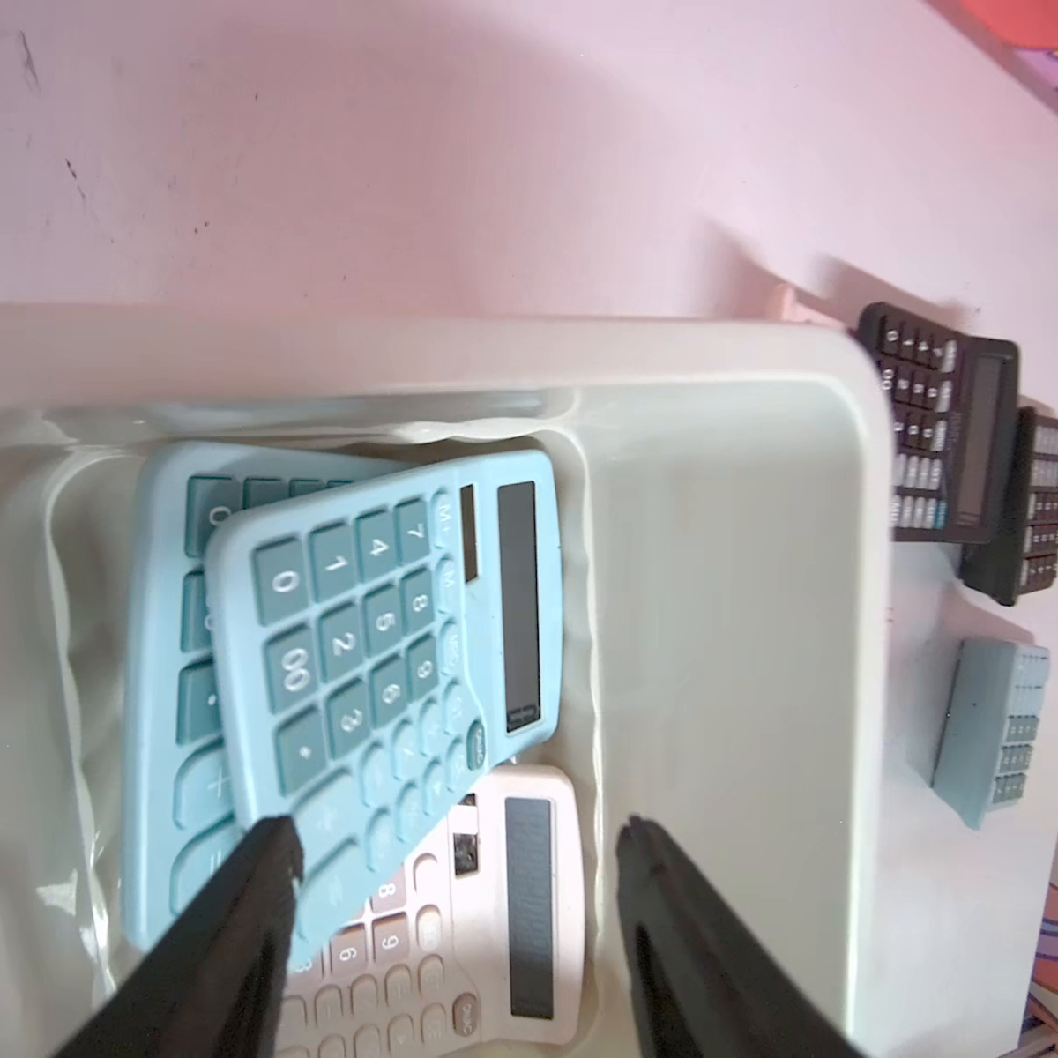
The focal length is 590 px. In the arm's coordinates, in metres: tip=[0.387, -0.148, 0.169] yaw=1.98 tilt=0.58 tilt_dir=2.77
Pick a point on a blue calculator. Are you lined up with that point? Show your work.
Blue calculator: pixel (382, 622)
Where the gripper would land: (336, 691)
Gap right in the image ≈ 0.016 m
Gap up in the image ≈ 0.015 m
Image right, in the arm's axes = (cos(yaw), sin(yaw)) = (cos(1.98), sin(1.98)) = (-0.398, 0.917)
Image up, in the arm's axes = (-sin(yaw), cos(yaw)) = (-0.917, -0.398)
Move = gap right × image right + gap up × image up = 0.016 × (-0.398, 0.917) + 0.015 × (-0.917, -0.398) = (-0.020, 0.009) m
Goal = tip + move = (0.387, -0.148) + (-0.020, 0.009) = (0.367, -0.139) m
Length of the move = √((-0.020)² + 0.009²) = 0.022 m
Lined up (within 0.02 m)? 0.022 ≥ 0.02, so no
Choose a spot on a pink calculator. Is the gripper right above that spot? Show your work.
Pink calculator: pixel (518, 915)
Where the gripper would land: (336, 691)
Gap right in the image ≈ 0.087 m
Gap up in the image ≈ -0.118 m
Image right, in the arm's axes = (cos(yaw), sin(yaw)) = (cos(1.98), sin(1.98)) = (-0.398, 0.917)
Image up, in the arm's axes = (-sin(yaw), cos(yaw)) = (-0.917, -0.398)
Move = gap right × image right + gap up × image up = 0.087 × (-0.398, 0.917) + (-0.118) × (-0.917, -0.398) = (0.074, 0.127) m
Goal = tip + move = (0.387, -0.148) + (0.074, 0.127) = (0.461, -0.021) m
Length of the move = √(0.074² + 0.127²) = 0.147 m
Lined up (within 0.02 m)? 0.147 ≥ 0.02, so no
